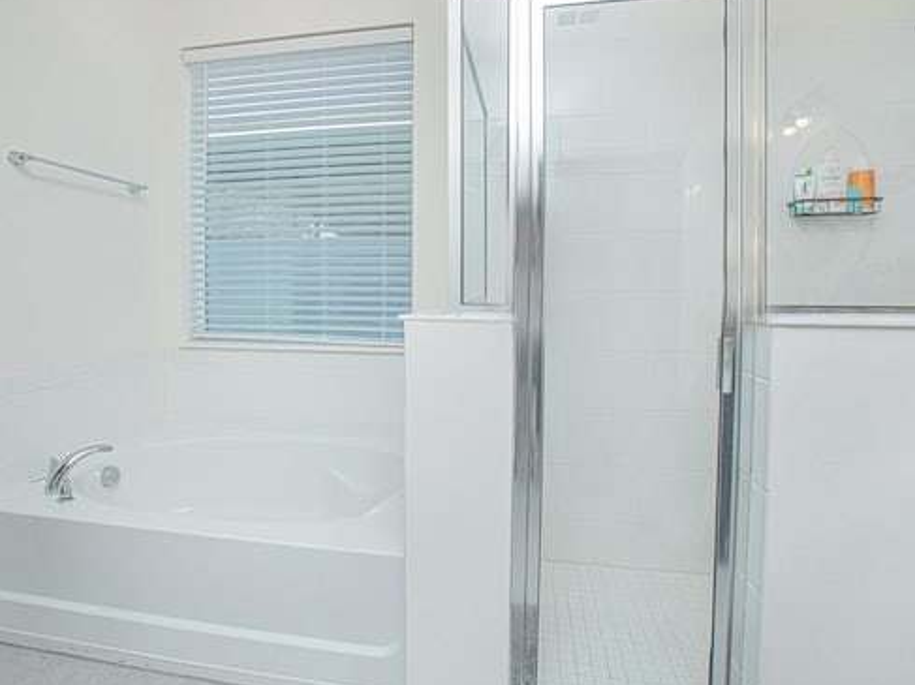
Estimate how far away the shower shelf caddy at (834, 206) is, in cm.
162.1
